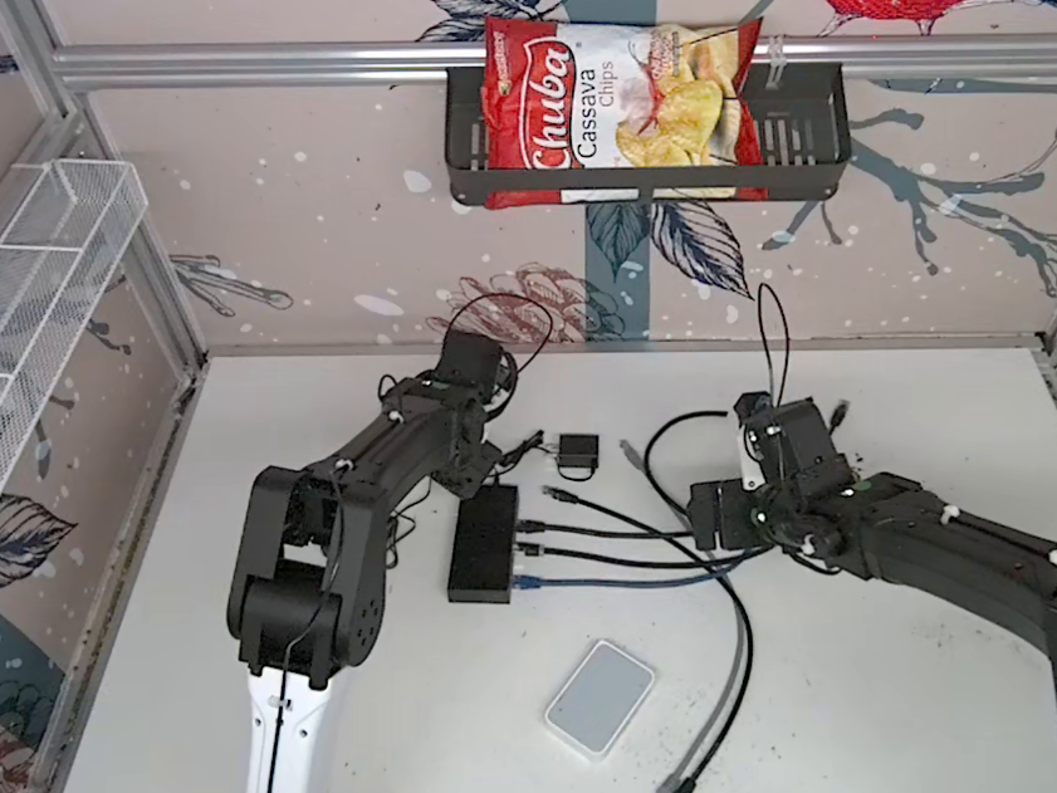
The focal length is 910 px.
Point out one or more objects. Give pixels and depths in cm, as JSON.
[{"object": "grey ethernet cable", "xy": [656, 791], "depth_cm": 85.6}]
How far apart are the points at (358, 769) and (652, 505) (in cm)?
42.9
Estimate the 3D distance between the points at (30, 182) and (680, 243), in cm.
73.1
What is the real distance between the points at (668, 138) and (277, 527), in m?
0.541
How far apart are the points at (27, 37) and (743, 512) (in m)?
0.857
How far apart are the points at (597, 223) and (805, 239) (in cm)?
27.0
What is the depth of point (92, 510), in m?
1.119
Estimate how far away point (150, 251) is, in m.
1.152
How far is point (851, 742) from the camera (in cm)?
89.4
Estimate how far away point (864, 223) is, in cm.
116.5
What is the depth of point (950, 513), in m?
0.636
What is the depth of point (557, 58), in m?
0.892
